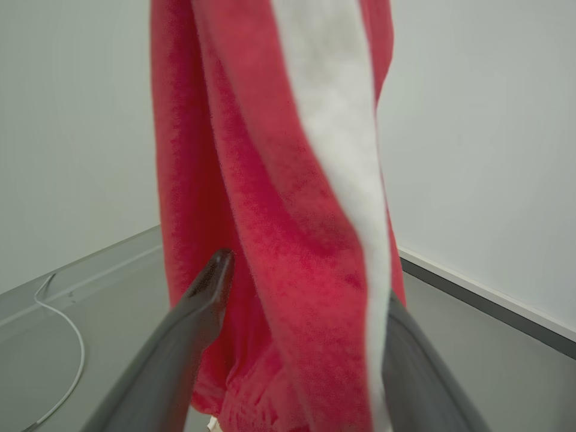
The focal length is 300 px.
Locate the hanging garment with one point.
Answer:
(273, 180)

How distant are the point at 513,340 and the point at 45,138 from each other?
1.012 m

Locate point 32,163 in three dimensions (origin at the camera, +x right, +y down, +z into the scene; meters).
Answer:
(-0.469, -0.096, 0.542)

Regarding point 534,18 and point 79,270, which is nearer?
point 534,18

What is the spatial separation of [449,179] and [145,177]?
0.701m

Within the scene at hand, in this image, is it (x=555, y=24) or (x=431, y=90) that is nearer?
(x=555, y=24)

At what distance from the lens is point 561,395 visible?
0.476 metres

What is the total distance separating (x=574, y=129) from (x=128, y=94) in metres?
0.828

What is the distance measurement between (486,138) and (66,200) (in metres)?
0.847

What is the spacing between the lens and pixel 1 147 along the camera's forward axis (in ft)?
1.646

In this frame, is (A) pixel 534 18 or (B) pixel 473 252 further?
(B) pixel 473 252

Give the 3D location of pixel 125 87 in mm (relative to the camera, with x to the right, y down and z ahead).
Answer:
(-335, -264, 625)

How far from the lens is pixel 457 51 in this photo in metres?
0.548

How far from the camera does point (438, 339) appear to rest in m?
0.596

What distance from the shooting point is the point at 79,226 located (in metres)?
0.637

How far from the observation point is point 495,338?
23.12 inches

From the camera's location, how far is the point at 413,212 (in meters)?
0.742

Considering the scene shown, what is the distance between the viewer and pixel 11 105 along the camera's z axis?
0.496 m
